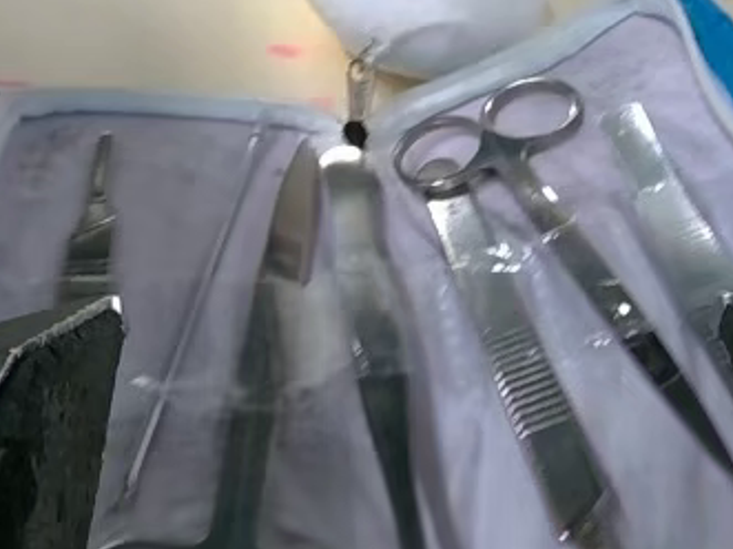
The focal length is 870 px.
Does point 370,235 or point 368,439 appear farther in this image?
point 370,235

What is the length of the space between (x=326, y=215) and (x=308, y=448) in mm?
58

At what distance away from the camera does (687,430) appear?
137 mm

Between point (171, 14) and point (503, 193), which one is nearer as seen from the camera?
point (503, 193)

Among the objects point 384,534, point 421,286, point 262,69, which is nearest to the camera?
point 384,534

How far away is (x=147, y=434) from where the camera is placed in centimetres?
13.3

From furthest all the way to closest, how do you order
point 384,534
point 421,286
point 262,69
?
1. point 262,69
2. point 421,286
3. point 384,534

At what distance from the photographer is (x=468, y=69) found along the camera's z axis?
0.21 metres

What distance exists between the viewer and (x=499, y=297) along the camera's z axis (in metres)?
0.16

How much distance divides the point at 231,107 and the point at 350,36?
4.4cm

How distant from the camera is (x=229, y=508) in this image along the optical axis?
4.91 inches

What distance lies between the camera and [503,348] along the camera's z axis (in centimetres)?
15.0

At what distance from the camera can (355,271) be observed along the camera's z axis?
164mm

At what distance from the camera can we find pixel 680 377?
0.14m

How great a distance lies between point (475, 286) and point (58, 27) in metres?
0.14

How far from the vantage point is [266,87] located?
215mm

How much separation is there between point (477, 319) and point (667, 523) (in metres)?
0.05

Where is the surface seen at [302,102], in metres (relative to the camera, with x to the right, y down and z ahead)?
(-0.016, -0.042, 0.209)

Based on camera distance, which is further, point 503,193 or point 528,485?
point 503,193

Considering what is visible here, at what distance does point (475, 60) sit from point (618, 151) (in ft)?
0.16

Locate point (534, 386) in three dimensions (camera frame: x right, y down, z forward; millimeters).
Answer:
(28, 18, 144)

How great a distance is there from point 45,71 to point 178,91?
3.6cm

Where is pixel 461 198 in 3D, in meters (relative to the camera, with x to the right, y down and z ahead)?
(0.020, -0.016, 0.180)
